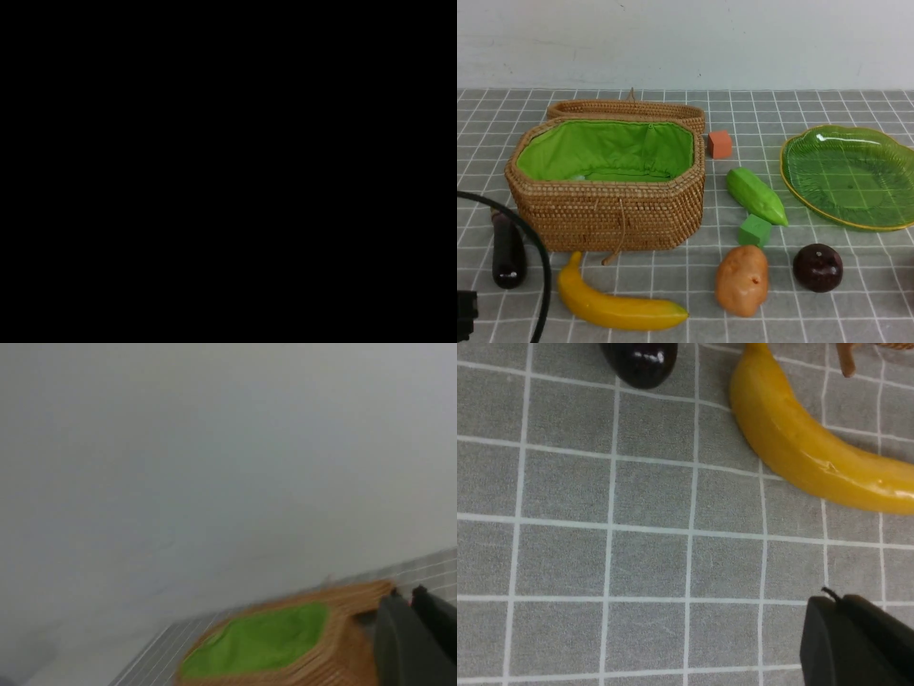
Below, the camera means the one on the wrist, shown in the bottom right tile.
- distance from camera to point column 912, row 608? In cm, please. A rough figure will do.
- 32 centimeters.
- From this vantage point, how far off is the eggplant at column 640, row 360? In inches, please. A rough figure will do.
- 9 inches.
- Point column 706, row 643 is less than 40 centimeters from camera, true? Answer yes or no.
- Yes.
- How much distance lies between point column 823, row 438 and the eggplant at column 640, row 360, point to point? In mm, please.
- 119 millimeters.
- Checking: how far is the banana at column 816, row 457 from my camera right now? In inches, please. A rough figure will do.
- 10 inches.
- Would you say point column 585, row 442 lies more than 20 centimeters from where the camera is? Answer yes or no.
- Yes.
